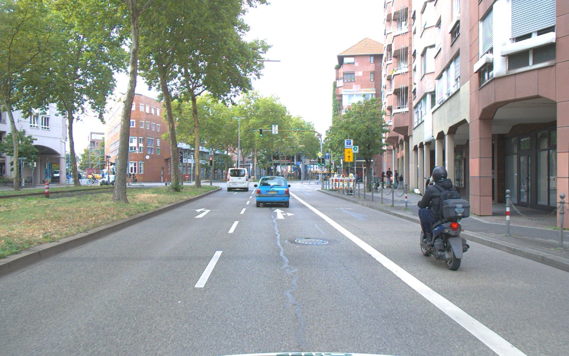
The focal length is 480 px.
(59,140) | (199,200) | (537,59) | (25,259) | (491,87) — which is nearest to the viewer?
(25,259)

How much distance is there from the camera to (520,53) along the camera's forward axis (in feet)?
43.9

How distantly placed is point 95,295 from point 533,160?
59.1 ft

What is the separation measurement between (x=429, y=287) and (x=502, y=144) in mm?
18216

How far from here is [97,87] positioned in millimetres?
49251

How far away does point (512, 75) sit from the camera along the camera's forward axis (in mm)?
13556

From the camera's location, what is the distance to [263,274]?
728 cm

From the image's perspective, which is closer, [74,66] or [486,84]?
[486,84]

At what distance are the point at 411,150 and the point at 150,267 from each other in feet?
105

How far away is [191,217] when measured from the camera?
1608cm

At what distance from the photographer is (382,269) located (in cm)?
772

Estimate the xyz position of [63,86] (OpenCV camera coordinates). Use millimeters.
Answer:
(-19144, -7172, 40632)

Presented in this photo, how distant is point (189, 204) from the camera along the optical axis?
73.0 feet

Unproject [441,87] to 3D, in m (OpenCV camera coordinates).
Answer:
(7.97, -4.36, 25.05)

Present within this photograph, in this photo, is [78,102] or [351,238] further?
[78,102]

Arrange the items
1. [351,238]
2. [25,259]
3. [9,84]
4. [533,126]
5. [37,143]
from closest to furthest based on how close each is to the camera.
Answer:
[25,259], [351,238], [533,126], [9,84], [37,143]

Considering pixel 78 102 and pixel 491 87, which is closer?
pixel 491 87

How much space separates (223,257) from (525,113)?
1177cm

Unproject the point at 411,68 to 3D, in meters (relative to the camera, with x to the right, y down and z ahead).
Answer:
(9.48, -7.83, 36.95)

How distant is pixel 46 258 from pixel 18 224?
4338mm

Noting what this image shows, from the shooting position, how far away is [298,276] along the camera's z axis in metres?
7.08

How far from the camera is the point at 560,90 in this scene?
12.2 m

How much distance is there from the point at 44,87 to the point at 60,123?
105 ft
